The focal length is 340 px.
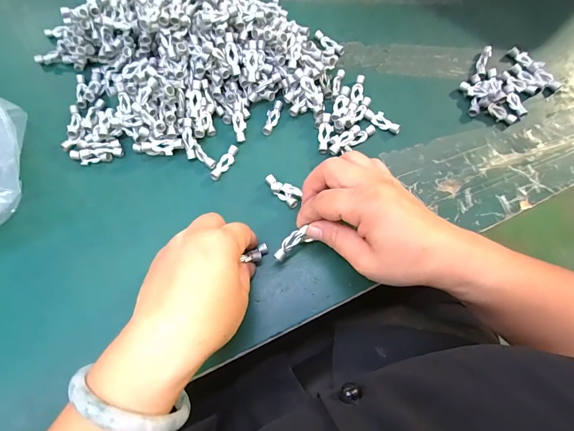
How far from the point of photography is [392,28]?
0.38 m

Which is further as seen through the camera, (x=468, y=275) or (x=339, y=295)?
(x=339, y=295)

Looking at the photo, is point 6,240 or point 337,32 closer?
point 6,240

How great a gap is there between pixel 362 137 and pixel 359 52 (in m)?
0.11

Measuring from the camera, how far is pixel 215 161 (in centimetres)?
31.9

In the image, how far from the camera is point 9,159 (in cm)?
28.2

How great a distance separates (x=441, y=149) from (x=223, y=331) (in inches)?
10.26

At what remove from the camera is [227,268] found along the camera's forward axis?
0.689ft

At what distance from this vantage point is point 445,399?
6.28 inches

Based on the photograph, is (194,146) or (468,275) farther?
(194,146)

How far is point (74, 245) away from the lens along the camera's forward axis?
299 mm

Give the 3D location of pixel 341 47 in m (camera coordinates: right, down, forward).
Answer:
(0.058, -0.180, 0.362)

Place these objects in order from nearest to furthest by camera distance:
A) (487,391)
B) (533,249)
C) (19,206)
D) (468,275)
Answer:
(487,391)
(468,275)
(19,206)
(533,249)

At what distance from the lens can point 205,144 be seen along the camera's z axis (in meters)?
0.33

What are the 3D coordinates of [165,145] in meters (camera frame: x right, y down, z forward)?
(-0.116, -0.066, 0.318)

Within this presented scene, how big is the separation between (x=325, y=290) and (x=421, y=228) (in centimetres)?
9.9

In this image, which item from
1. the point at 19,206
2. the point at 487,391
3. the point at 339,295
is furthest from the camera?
the point at 19,206

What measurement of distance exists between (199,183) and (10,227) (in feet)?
0.58

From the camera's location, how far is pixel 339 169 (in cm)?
25.0

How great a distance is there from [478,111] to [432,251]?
196 mm

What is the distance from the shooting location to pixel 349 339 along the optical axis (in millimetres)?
284

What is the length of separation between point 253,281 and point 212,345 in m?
0.10

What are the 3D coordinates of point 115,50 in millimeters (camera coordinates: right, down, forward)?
(-170, -164, 334)
